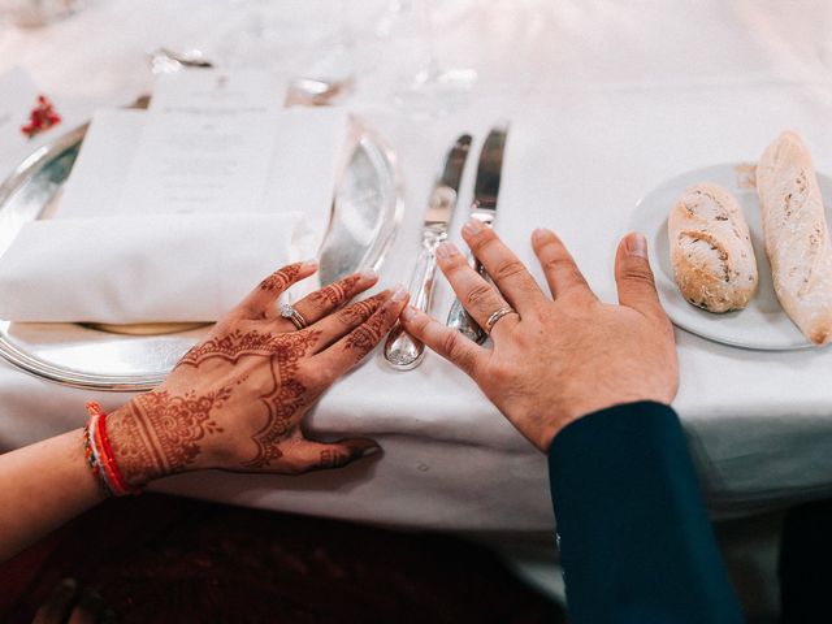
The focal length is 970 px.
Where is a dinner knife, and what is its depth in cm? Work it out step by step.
Position in the image: (427, 259)
Endpoints: (398, 368), (463, 134)
Apparent size = √((463 − 398)² + (368 − 134)²) = 243 px
Real size ≈ 15.5 cm
Distance = focal length × real size ÷ apparent size = 970 × 15.5 ÷ 243 = 61.9 cm
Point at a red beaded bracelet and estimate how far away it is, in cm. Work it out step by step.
Position in the image: (104, 454)
Endpoints: (87, 403), (120, 495)
Apparent size = √((120 − 87)² + (495 − 403)²) = 98 px
Real size ≈ 5.6 cm
Distance = focal length × real size ÷ apparent size = 970 × 5.6 ÷ 98 = 55.4 cm
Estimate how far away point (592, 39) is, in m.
0.76
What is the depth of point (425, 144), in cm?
69.6
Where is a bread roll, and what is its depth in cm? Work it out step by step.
Position in the image: (711, 250)
Endpoints: (697, 185), (726, 311)
Apparent size = √((726 − 697)² + (311 − 185)²) = 129 px
Real size ≈ 7.2 cm
Distance = focal length × real size ÷ apparent size = 970 × 7.2 ÷ 129 = 54.1 cm
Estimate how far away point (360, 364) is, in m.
0.57
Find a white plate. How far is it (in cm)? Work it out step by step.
Position in the image: (765, 300)
Endpoints: (676, 176), (765, 350)
Apparent size = √((765 − 676)² + (350 − 176)²) = 195 px
Real size ≈ 11.0 cm
Distance = focal length × real size ÷ apparent size = 970 × 11.0 ÷ 195 = 54.7 cm
